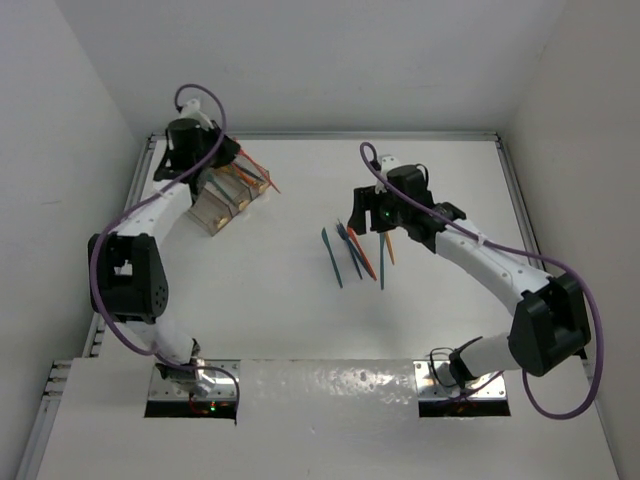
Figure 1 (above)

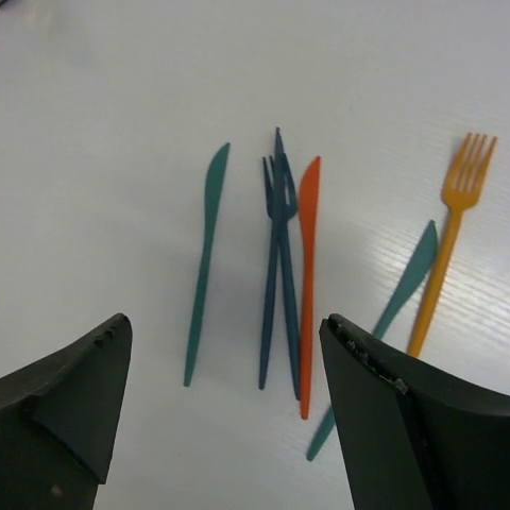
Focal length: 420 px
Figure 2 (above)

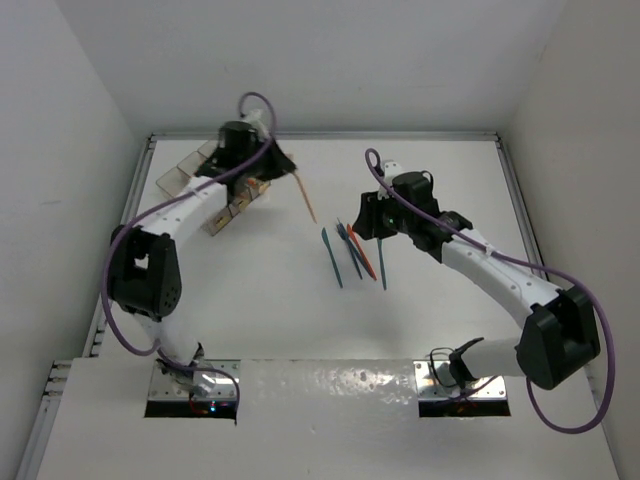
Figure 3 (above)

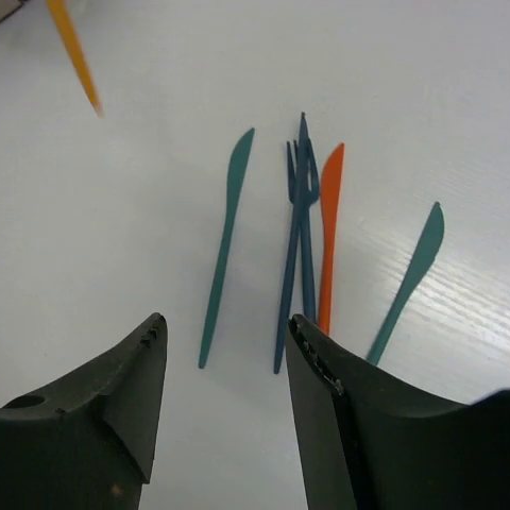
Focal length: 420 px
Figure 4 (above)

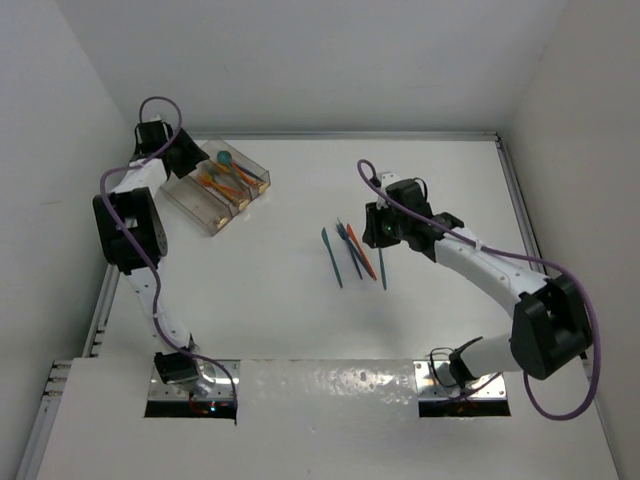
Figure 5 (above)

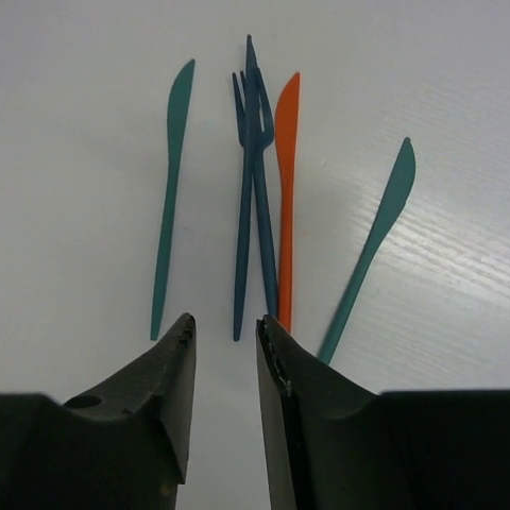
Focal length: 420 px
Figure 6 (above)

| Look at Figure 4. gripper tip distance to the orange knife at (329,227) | 7 in. |
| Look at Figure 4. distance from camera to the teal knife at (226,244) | 13 in. |
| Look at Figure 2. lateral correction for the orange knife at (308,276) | 2 in to the right. |
